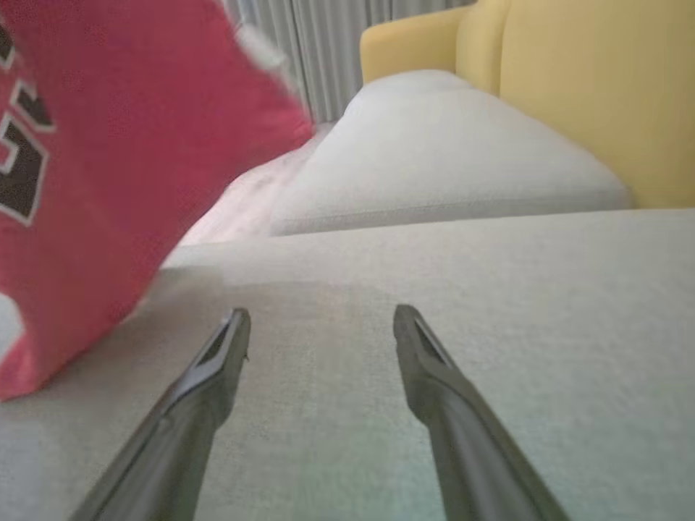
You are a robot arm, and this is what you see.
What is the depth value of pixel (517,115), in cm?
87.5 cm

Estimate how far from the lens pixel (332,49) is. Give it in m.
3.343 m

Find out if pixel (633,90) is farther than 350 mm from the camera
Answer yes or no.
yes

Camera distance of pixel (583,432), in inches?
6.4 in

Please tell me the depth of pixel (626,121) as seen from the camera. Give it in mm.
575 mm

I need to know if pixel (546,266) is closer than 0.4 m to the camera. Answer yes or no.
yes

